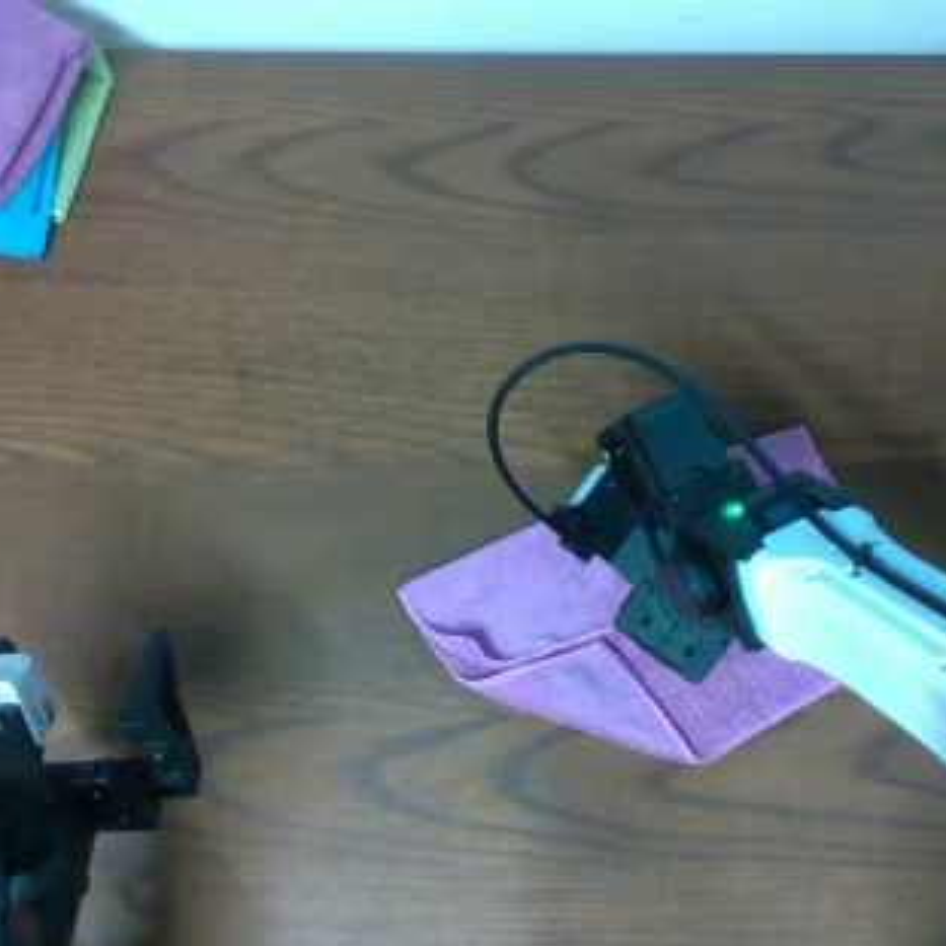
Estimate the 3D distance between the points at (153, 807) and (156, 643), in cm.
8.5
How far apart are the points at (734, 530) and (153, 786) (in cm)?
32.9
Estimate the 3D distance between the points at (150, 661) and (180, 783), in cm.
6.5
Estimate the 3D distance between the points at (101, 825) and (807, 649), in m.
0.373
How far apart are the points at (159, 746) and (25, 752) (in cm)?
6.5
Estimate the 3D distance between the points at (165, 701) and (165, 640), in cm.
3.3
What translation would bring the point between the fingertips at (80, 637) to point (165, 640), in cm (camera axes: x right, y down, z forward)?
4.9, 0.1, -1.1
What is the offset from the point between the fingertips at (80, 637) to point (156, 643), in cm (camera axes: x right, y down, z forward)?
4.7, 0.2, -2.5
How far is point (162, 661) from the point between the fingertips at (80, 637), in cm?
5.8
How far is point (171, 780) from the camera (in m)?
0.720
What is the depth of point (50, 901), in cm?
66.0
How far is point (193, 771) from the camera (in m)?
0.725
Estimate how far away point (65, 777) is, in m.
0.676
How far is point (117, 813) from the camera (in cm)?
70.8
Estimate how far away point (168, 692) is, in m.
0.741
